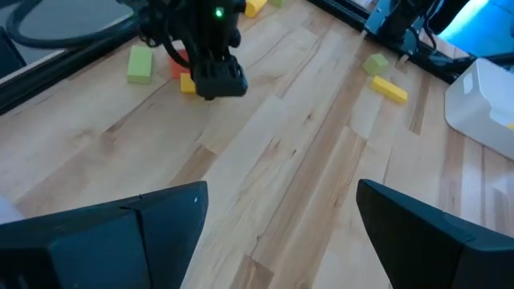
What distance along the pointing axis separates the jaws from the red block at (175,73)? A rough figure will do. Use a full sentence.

The forward offset of the red block at (175,73) from the gripper's fingertips along the tool axis is 303 mm.

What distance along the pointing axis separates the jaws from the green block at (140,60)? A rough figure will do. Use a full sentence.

The forward offset of the green block at (140,60) from the gripper's fingertips along the tool axis is 293 mm.

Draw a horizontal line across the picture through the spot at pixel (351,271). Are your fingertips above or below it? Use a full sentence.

The fingertips appear above the spot at pixel (351,271) in the picture.

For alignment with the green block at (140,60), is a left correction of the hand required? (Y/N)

Y

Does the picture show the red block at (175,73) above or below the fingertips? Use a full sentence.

The red block at (175,73) appears above the fingertips in the picture.

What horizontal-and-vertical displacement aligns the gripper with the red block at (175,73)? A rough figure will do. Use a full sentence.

To point right at the red block at (175,73), I need to shift 136 mm to the left and 27 mm up.

